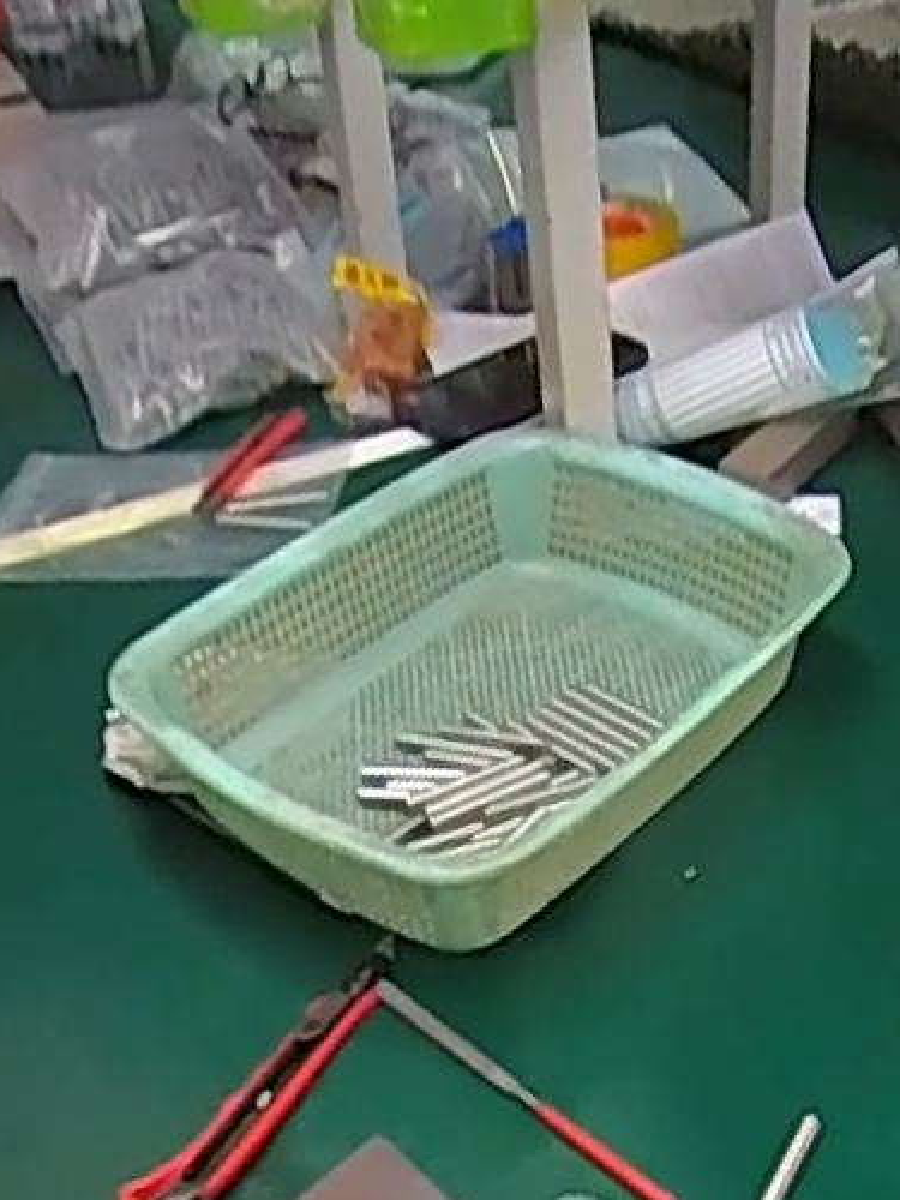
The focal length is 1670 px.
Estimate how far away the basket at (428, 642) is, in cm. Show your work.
Edge pixels: (108, 765), (846, 553)
Actual span ≈ 35.0 cm
Apparent span = √((846 - 108)² + (765 - 553)²) = 768 px
Depth = focal length × actual span / apparent span = 1670 × 35.0 / 768 = 76.1 cm
